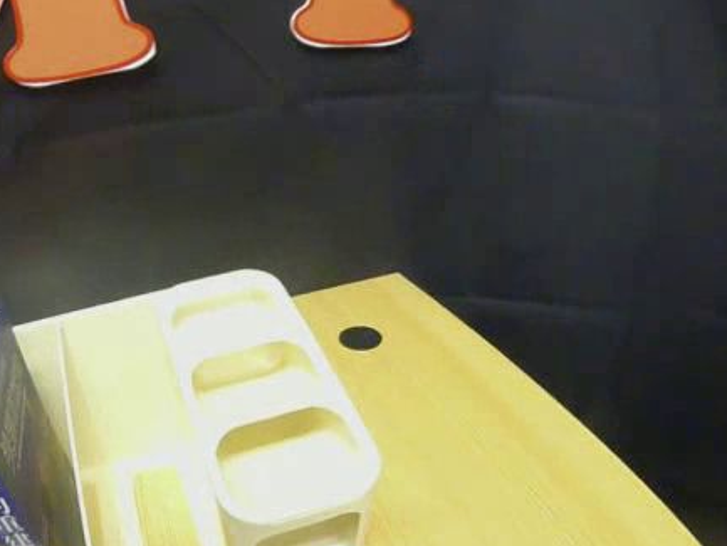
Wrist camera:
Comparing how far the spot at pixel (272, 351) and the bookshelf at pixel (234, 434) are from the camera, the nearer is the bookshelf at pixel (234, 434).
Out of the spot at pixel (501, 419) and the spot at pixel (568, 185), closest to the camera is the spot at pixel (501, 419).
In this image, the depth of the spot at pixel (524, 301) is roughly 87.7 cm.
